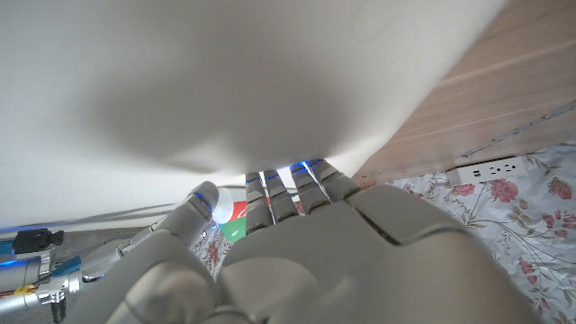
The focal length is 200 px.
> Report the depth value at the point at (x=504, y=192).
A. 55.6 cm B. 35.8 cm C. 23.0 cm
A
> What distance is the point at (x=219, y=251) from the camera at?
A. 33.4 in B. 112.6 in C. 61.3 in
A
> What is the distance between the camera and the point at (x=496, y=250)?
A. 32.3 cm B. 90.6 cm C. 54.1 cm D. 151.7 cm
C
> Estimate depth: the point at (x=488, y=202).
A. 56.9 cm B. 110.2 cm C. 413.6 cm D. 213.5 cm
A
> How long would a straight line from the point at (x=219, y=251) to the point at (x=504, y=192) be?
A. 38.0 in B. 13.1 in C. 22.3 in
A
